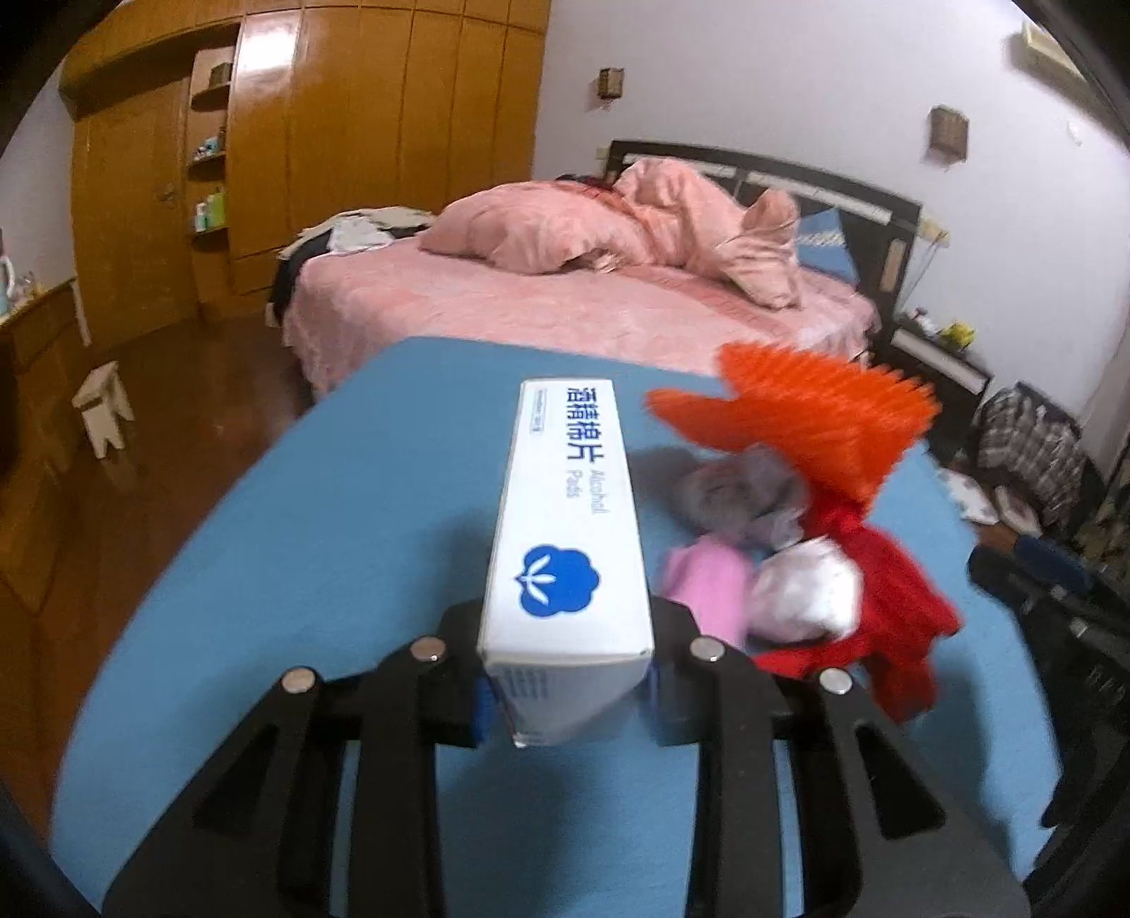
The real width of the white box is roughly thirty-two millimetres.
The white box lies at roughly seventy-three millimetres from the camera.
